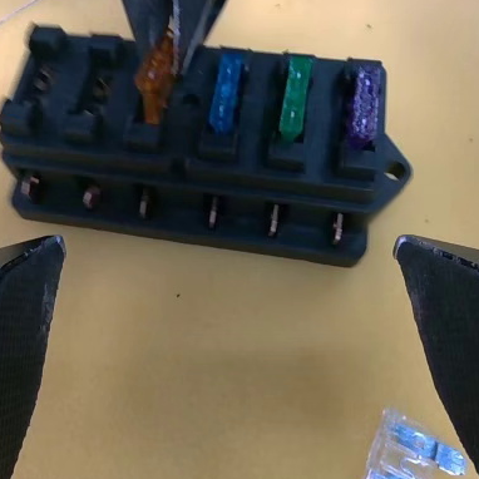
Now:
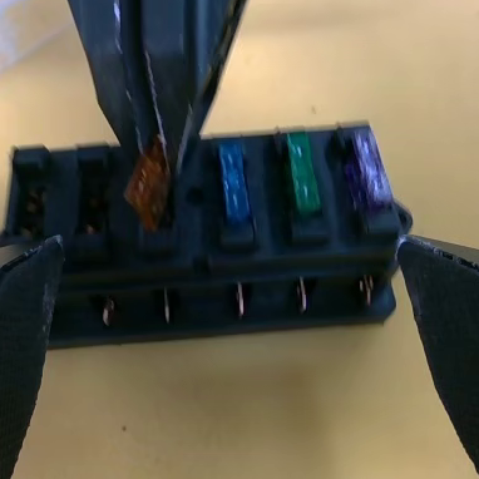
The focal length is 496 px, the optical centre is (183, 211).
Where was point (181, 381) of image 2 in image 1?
[181, 284]
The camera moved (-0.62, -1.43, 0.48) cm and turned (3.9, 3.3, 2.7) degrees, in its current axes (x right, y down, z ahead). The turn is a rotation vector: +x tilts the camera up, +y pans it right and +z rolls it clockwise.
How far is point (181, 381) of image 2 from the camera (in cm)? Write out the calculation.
Same point in image 1: (181, 284)
Lens distortion: small
With the camera's turn undone = (181, 284) rotated by (-3.9, -3.3, -2.7) degrees = (156, 320)
Disparity in y = 320 − 381 = -61 px
Pixels from centre = 320 − 211 = 109 px
Depth = (focal length × move down − pixels from centre × move ahead) / disparity = (496 × (-1.43) − 109 × 0.48) / (-61) = (-709.28 − 52.32) / (-61) = -761.6 / (-61) = 12.5 cm
